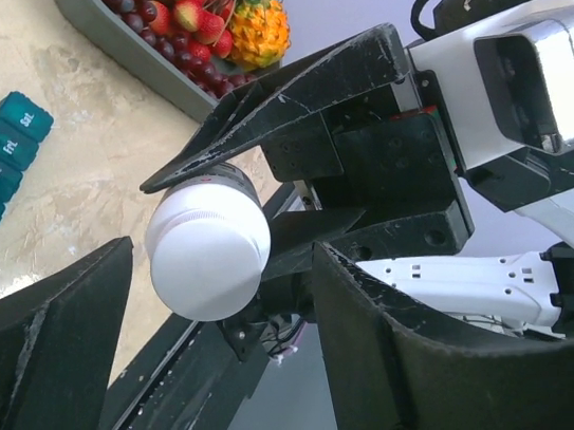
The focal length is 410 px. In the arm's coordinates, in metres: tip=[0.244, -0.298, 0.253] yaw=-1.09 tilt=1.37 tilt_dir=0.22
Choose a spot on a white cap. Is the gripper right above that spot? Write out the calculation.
White cap: pixel (208, 237)
Going straight down, the gripper lands at: (219, 247)
Error right in the image ≈ -0.009 m
Error up in the image ≈ 0.002 m
Image right, in the arm's axes = (cos(yaw), sin(yaw)) = (cos(-1.09), sin(-1.09)) = (0.462, -0.887)
Image up, in the arm's axes = (-sin(yaw), cos(yaw)) = (0.887, 0.462)
Move = error right × image right + error up × image up = -0.009 × (0.462, -0.887) + 0.002 × (0.887, 0.462) = (-0.002, 0.009) m
Target = tip + move = (0.244, -0.298) + (-0.002, 0.009) = (0.242, -0.289) m
Distance to move = √((-0.002)² + 0.009²) = 0.009 m
Lined up (within 0.02 m)? 0.009 < 0.02, so yes
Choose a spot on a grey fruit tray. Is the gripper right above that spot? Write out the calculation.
Grey fruit tray: pixel (79, 2)
Going straight down, the gripper lands at: (219, 247)
Error right in the image ≈ 0.024 m, after correcting for the viewing angle (in raw pixels, the point is left of the landing spot)
Error up in the image ≈ 0.257 m
Image right, in the arm's axes = (cos(yaw), sin(yaw)) = (cos(-1.09), sin(-1.09)) = (0.462, -0.887)
Image up, in the arm's axes = (-sin(yaw), cos(yaw)) = (0.887, 0.462)
Move = error right × image right + error up × image up = 0.024 × (0.462, -0.887) + 0.257 × (0.887, 0.462) = (0.239, 0.097) m
Target = tip + move = (0.244, -0.298) + (0.239, 0.097) = (0.483, -0.201) m
Distance to move = √(0.239² + 0.097²) = 0.258 m
Lined up (within 0.02 m)? 0.258 ≥ 0.02, so no
